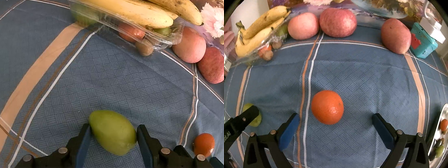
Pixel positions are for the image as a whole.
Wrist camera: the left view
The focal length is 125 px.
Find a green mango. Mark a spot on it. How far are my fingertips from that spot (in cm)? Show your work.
Where the fingertips would meet: at (111, 125), depth ≈ 13.1 cm
Green mango: at (112, 132), depth ≈ 10.2 cm
Ahead = object depth - fingertip depth = 10.2 - 13.1 = -2.9 cm
Right of the fingertips ≈ 0.1 cm
Down from the fingertips ≈ -0.2 cm
Distance = √(ahead² + right² + down²) = √((-2.9)² + 0.1² + (-0.2)²) = 2.9 cm
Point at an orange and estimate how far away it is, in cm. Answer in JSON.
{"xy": [203, 143], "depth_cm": 13.1}
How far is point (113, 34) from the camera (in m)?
0.18
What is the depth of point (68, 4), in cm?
19.9
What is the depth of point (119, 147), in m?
0.10
